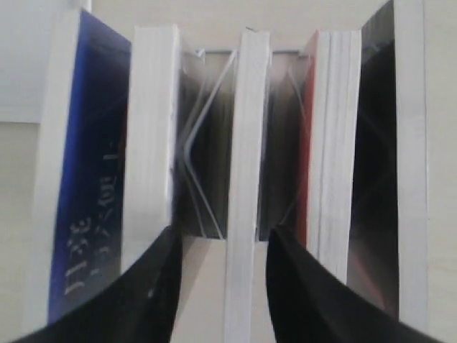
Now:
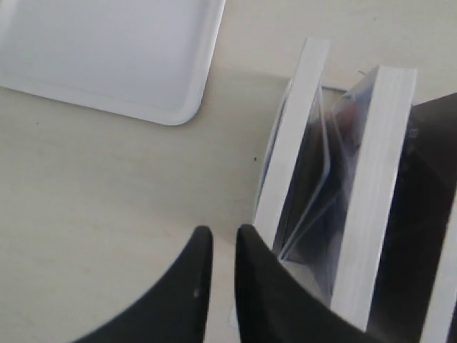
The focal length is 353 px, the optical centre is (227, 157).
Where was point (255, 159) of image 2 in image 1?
hidden
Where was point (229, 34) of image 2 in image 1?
[100, 12]
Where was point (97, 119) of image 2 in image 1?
out of view
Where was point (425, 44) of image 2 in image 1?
out of view
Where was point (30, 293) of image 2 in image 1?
out of view
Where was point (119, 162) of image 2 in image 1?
[15, 172]
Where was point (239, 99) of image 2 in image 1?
hidden
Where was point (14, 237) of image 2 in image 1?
out of view
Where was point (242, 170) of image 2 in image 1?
hidden
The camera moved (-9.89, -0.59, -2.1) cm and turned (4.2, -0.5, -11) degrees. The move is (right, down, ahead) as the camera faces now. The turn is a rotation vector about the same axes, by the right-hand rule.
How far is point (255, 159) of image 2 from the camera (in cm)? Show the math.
Match in image 1: hidden, so can't triangulate
Estimated depth ~ 38.1 cm
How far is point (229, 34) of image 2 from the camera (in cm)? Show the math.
Match in image 1: (100, 12)
Lens distortion: small
Corrected for the turn = (100, 12) rotated by (-4.2, 0.5, 11) degrees = (134, 21)
Parallax in x = 134 - 229 = -95 px
Pixels from centre = 134 - 227 = -93 px
Depth = (focal length * move right - pixels from centre * move ahead) / parallax = (353 * (-9.89) - (-93) * (-2.1)) / (-95) = (-3491.17 - 195.3) / (-95) = -3686.47 / (-95) = 38.8 cm
